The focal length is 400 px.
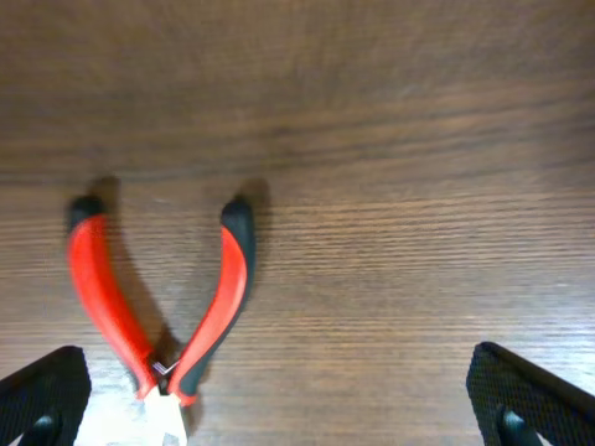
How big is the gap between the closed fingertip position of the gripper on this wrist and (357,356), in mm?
71

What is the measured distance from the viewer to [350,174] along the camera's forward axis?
145 mm

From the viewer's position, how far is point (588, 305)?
0.485ft

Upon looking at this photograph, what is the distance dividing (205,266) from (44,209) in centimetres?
6.9

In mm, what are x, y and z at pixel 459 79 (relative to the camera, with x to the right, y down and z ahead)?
(54, -48, 137)

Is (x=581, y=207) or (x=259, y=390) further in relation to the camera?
(x=259, y=390)

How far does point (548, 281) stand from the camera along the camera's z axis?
147 mm

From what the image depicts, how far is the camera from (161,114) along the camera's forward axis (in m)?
0.146

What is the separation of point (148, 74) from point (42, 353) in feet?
0.411

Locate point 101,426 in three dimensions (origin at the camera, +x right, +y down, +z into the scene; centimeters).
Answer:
(-8.6, 9.0, 17.2)

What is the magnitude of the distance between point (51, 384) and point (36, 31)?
0.428ft

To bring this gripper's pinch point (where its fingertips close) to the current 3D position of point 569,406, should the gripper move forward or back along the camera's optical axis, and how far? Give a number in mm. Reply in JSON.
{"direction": "back", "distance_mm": 29}

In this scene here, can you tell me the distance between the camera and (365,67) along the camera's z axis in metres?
0.138

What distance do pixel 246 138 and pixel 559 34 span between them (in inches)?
4.27

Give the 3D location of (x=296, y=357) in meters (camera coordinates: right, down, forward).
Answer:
(0.000, 0.053, 0.159)

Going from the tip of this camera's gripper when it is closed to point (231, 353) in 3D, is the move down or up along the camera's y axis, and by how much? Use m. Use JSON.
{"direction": "down", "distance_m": 0.019}

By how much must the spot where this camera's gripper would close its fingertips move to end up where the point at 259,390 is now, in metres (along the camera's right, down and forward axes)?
(-0.011, 0.035, 0.068)

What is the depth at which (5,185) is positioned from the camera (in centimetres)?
15.4

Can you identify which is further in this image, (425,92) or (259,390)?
(259,390)

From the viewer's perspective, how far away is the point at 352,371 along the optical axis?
0.159 metres

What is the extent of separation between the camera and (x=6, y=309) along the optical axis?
0.164 m

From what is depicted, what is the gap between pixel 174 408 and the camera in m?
0.159

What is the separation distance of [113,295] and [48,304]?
0.034 meters

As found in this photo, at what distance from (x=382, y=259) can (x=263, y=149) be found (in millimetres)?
59
